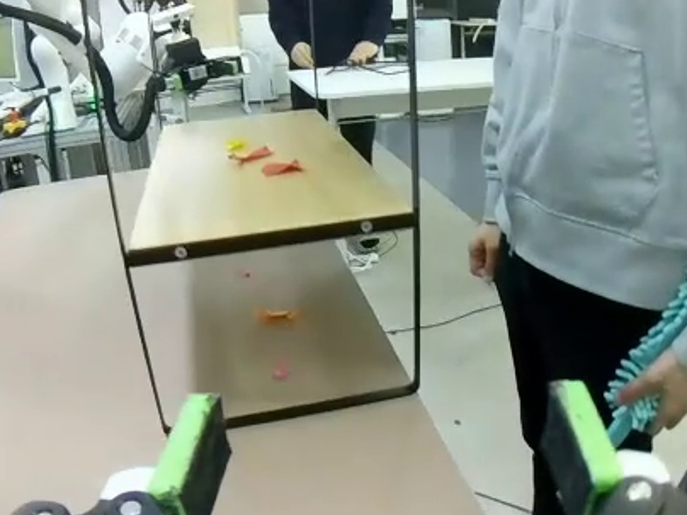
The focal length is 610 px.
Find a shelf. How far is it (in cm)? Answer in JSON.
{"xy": [255, 203], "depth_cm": 47.4}
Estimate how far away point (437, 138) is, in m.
4.498
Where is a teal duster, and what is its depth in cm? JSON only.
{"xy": [665, 340], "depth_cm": 57.2}
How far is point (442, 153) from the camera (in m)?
4.149
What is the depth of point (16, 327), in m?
0.621
